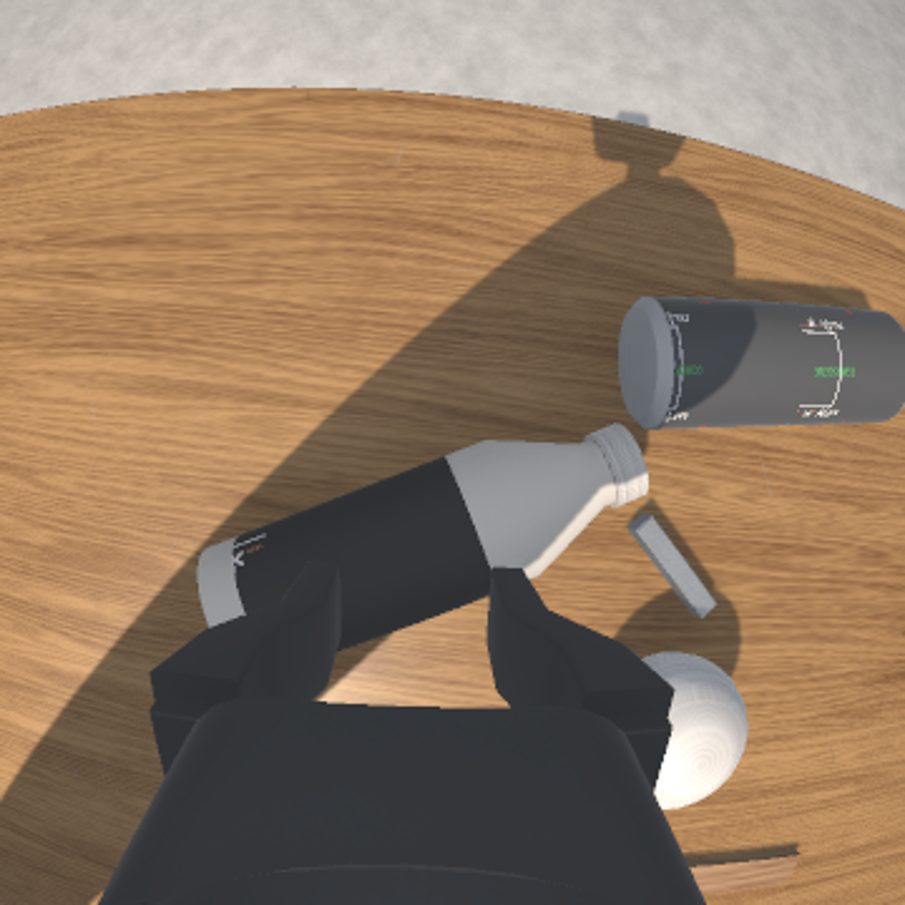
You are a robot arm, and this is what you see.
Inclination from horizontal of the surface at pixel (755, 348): 3 deg
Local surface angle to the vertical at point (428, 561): 83 deg
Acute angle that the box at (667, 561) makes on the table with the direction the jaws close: 48 deg
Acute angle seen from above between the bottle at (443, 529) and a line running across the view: 21 deg
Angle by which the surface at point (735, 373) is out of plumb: 72 deg
